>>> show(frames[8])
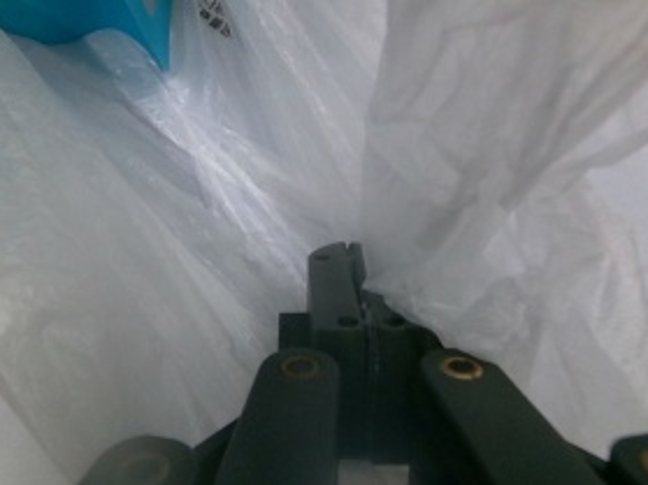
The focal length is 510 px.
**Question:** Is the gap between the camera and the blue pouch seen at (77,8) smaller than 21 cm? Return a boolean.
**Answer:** true

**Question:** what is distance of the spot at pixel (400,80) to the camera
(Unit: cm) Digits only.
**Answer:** 13.0

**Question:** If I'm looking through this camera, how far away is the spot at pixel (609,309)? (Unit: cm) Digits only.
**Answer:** 10.7

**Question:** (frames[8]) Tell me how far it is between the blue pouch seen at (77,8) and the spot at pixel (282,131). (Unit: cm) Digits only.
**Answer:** 4.9

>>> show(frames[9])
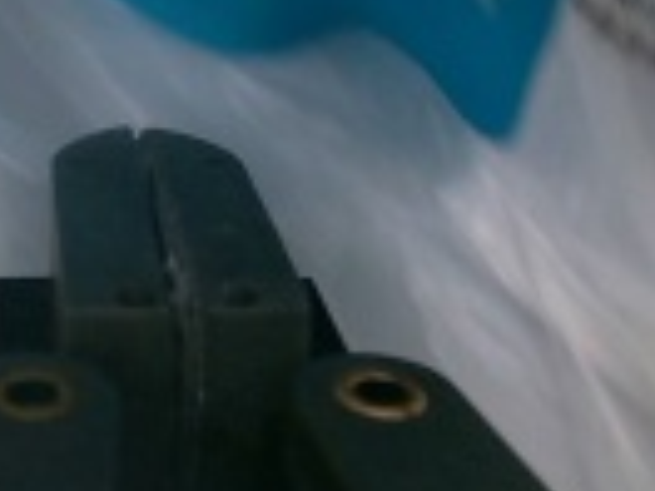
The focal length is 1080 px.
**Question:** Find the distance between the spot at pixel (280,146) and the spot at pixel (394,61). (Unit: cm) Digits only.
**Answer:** 1.5

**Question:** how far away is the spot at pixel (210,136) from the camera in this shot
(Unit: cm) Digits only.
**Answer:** 11.7

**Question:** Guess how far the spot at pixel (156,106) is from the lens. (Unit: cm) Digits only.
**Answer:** 11.8

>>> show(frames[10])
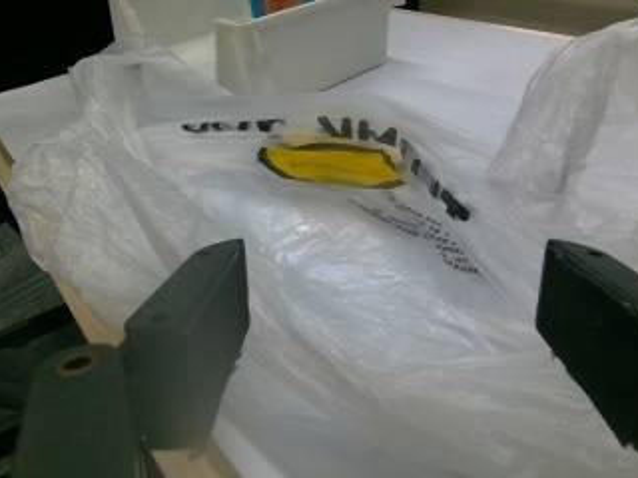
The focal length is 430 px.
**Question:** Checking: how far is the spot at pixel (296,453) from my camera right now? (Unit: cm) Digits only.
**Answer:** 16.3

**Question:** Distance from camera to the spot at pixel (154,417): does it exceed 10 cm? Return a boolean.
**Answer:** false

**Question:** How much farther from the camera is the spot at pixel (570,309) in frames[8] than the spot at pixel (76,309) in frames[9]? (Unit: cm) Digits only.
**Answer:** 2.7

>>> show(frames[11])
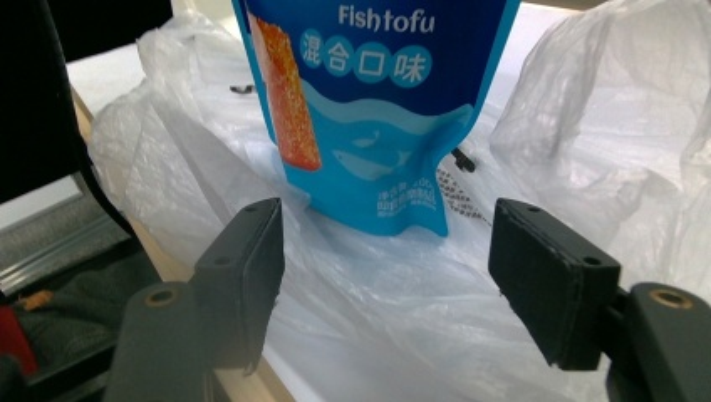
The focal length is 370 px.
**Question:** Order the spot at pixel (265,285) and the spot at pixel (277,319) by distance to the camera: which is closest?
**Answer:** spot at pixel (265,285)

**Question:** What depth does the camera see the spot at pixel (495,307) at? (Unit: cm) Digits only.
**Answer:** 17.3

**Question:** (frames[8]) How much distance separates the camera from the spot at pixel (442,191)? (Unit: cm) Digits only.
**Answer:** 11.6

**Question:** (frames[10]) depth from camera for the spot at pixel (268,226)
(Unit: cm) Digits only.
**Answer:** 24.8

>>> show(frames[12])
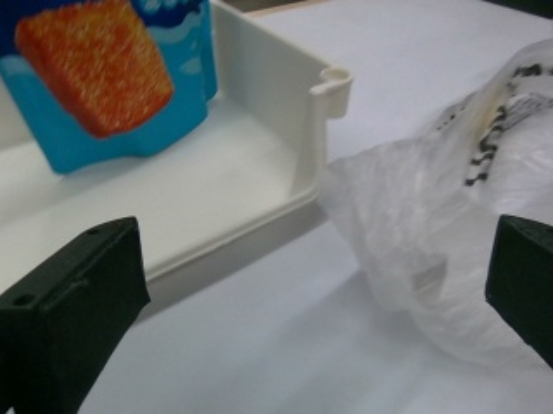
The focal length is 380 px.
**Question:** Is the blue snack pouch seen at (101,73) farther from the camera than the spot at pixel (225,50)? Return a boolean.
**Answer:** false

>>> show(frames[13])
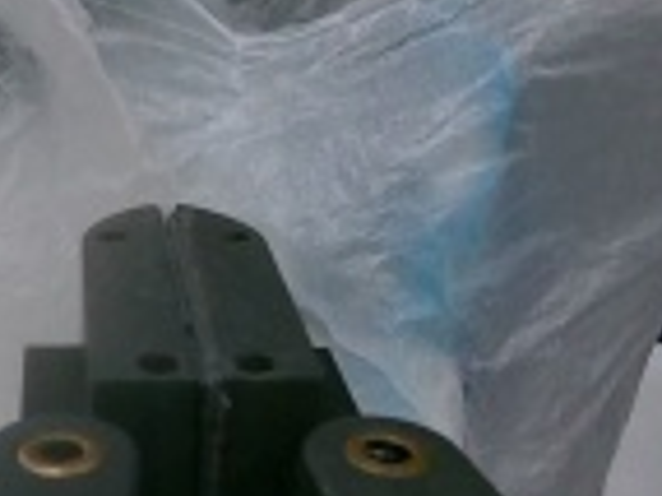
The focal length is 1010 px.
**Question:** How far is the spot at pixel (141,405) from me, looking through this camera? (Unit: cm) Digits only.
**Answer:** 8.1

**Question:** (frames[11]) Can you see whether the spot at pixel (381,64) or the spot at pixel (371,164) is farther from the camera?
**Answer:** spot at pixel (371,164)

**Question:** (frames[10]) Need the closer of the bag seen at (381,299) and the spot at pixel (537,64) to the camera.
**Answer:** bag seen at (381,299)

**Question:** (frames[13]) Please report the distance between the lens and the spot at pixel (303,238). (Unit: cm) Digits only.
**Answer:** 14.8

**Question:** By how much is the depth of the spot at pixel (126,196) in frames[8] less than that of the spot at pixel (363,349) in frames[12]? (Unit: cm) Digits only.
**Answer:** 8.4

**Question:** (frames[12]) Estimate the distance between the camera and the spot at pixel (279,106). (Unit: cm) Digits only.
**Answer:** 28.4

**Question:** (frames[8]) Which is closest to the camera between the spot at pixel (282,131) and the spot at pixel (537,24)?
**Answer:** spot at pixel (282,131)

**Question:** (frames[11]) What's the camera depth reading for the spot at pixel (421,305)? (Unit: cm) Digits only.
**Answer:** 17.8

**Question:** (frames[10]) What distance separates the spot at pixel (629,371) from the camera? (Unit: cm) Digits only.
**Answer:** 6.5

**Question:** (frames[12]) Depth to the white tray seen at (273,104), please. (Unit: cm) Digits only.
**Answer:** 29.0

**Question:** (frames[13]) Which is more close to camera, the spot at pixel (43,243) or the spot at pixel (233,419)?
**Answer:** spot at pixel (233,419)

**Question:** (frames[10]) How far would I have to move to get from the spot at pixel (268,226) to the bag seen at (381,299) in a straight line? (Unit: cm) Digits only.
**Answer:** 8.1

